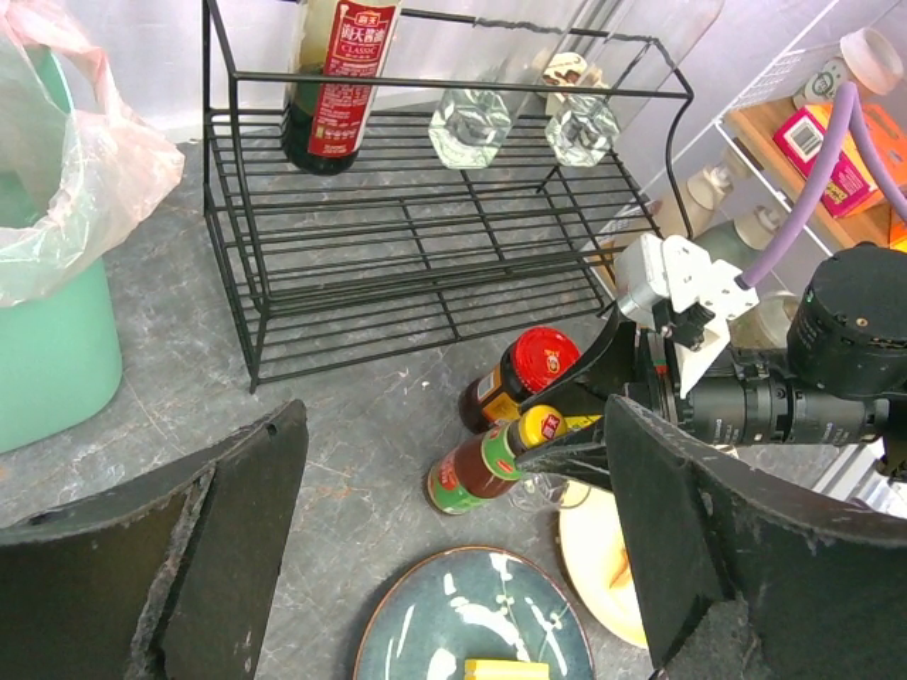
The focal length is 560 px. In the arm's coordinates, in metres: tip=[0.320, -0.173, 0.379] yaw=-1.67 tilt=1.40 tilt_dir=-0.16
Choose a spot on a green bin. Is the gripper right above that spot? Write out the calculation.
Green bin: at (61, 360)
Where the gripper would land: (302, 578)
Offset right in the picture ≈ -0.174 m
Offset up in the picture ≈ 0.101 m
Picture right, in the arm's axes = (cos(yaw), sin(yaw)) = (cos(-1.67), sin(-1.67)) = (-0.099, -0.995)
Picture up, in the arm's axes = (-sin(yaw), cos(yaw)) = (0.995, -0.099)
Move = offset right · picture right + offset up · picture up = -0.174 · (-0.099, -0.995) + 0.101 · (0.995, -0.099) = (0.118, 0.163) m
Goal = tip + move = (0.320, -0.173) + (0.118, 0.163) = (0.438, -0.010) m
Length of the move = √(0.118² + 0.163²) = 0.201 m
Lined up (within 0.02 m)? 0.201 ≥ 0.02, so no
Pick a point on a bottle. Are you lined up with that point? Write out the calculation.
Bottle: at (476, 473)
Where the gripper would land: (302, 578)
Offset right in the picture ≈ 0.116 m
Offset up in the picture ≈ 0.071 m
Picture right, in the arm's axes = (cos(yaw), sin(yaw)) = (cos(-1.67), sin(-1.67)) = (-0.099, -0.995)
Picture up, in the arm's axes = (-sin(yaw), cos(yaw)) = (0.995, -0.099)
Move = offset right · picture right + offset up · picture up = 0.116 · (-0.099, -0.995) + 0.071 · (0.995, -0.099) = (0.059, -0.122) m
Goal = tip + move = (0.320, -0.173) + (0.059, -0.122) = (0.379, -0.295) m
Length of the move = √(0.059² + (-0.122)²) = 0.136 m
Lined up (within 0.02 m)? 0.136 ≥ 0.02, so no
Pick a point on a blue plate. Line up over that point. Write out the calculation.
Blue plate: at (471, 602)
Where the gripper would land: (302, 578)
Offset right in the picture ≈ 0.144 m
Offset up in the picture ≈ -0.015 m
Picture right, in the arm's axes = (cos(yaw), sin(yaw)) = (cos(-1.67), sin(-1.67)) = (-0.099, -0.995)
Picture up, in the arm's axes = (-sin(yaw), cos(yaw)) = (0.995, -0.099)
Move = offset right · picture right + offset up · picture up = 0.144 · (-0.099, -0.995) + (-0.015) · (0.995, -0.099) = (-0.029, -0.142) m
Goal = tip + move = (0.320, -0.173) + (-0.029, -0.142) = (0.291, -0.315) m
Length of the move = √((-0.029)² + (-0.142)²) = 0.145 m
Lined up before moving (within 0.02 m)? 0.145 ≥ 0.02, so no
